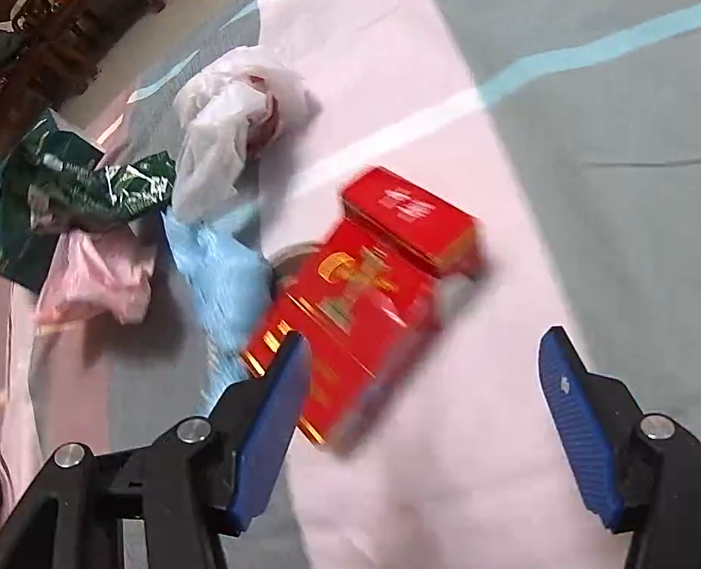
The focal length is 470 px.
Q1. What distance separates the spot at pixel (316,354) from the camera?
Options: 10 centimeters | 17 centimeters
A1. 17 centimeters

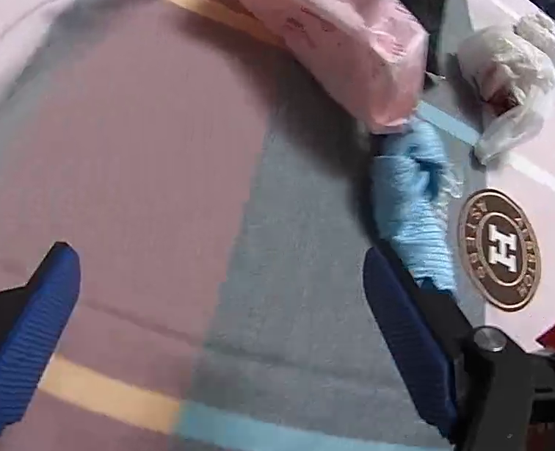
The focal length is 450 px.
Q2. What distance separates the spot at pixel (164,71) from the camera?
Options: 21 centimeters | 45 centimeters
A2. 21 centimeters

